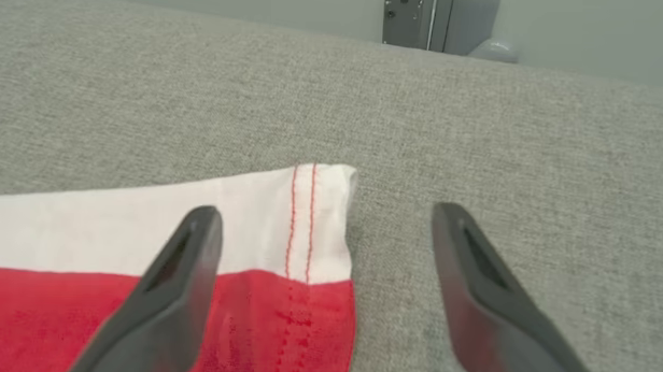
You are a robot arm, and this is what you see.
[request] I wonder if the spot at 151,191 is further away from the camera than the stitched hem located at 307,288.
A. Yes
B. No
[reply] A
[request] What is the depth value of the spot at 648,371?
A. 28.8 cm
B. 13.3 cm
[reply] B
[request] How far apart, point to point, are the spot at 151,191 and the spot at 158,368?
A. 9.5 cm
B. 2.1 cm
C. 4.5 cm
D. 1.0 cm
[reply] A
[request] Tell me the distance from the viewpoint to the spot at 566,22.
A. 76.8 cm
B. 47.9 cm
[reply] B
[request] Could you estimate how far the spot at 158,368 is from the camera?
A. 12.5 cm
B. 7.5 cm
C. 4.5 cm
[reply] B
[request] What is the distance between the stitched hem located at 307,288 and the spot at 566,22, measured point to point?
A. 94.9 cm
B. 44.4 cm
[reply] B
